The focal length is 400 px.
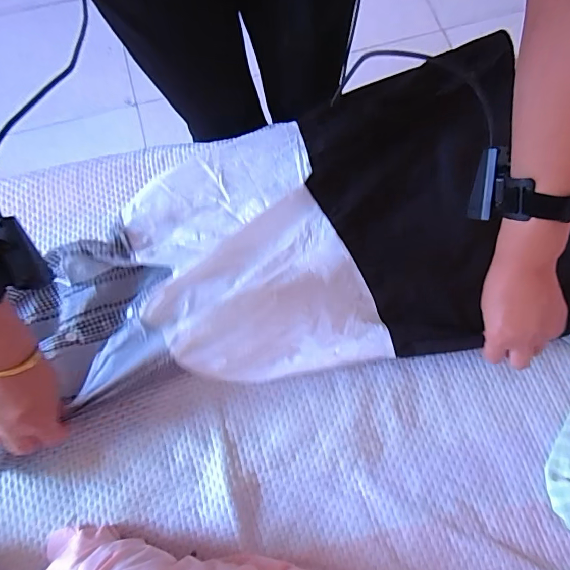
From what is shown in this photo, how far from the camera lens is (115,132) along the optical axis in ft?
4.554

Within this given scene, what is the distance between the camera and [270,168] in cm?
58.7

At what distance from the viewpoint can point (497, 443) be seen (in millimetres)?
456

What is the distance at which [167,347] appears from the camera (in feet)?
1.686

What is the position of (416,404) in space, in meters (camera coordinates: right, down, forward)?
(0.174, 0.157, 0.489)

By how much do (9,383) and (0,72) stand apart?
5.907 feet

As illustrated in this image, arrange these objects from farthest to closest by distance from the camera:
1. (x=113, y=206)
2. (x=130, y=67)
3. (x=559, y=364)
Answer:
(x=130, y=67) > (x=113, y=206) > (x=559, y=364)

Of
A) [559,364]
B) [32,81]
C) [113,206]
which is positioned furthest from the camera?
[32,81]

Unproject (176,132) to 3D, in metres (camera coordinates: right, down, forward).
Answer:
(-0.329, -0.474, 1.415)

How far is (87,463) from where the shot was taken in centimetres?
51.9

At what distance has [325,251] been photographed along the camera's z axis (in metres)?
0.538

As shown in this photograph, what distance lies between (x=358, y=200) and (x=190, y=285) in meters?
0.250

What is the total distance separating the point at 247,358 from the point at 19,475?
1.061 feet

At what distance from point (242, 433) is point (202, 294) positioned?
0.188m

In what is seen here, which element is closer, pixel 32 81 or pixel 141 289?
pixel 141 289

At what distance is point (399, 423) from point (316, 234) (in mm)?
275

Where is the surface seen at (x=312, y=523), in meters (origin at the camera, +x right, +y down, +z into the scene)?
(0.034, 0.293, 0.454)

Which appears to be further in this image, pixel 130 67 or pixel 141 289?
pixel 130 67

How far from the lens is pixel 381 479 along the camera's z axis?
0.457 metres

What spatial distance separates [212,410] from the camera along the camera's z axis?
0.517 metres

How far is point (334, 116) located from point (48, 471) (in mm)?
597

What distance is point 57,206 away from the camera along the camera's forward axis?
675mm

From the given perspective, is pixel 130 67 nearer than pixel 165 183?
No
